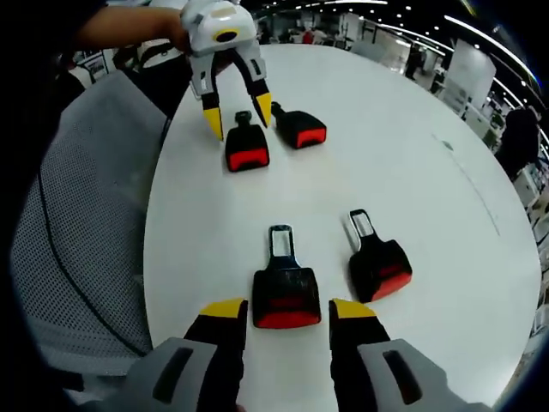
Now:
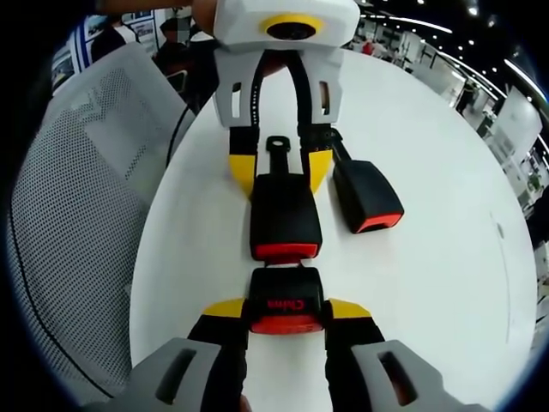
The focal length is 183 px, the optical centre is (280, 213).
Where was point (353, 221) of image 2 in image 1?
[292, 140]
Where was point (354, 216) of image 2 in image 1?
[292, 138]
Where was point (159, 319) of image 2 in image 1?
[167, 236]
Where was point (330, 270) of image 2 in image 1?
[284, 171]
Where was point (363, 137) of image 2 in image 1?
[298, 102]
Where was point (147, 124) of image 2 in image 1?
[140, 123]
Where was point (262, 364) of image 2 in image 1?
[250, 240]
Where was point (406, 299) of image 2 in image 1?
[352, 184]
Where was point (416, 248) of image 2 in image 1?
[351, 154]
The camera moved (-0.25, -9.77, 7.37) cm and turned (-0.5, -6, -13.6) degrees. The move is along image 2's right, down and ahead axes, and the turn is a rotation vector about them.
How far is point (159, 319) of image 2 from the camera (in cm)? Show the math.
In image 1: (167, 236)
Lens distortion: too large to triangulate
Estimated depth ≈ 11.4 cm
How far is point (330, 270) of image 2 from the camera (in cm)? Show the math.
In image 1: (284, 171)
Lens distortion: small
Corrected for the turn = (284, 171) rotated by (0.5, 6, 13.6) degrees = (313, 173)
Shift in y = 173 - 270 = -97 px
Pixels from centre = 173 - 213 = -40 px
Depth = (focal length · move down - pixels from centre · move ahead) / shift = (183 · (-9.77) - (-40) · 7.37) / (-97) = (-1787.91 - (-294.8)) / (-97) = -1493.11 / (-97) = 15.4 cm
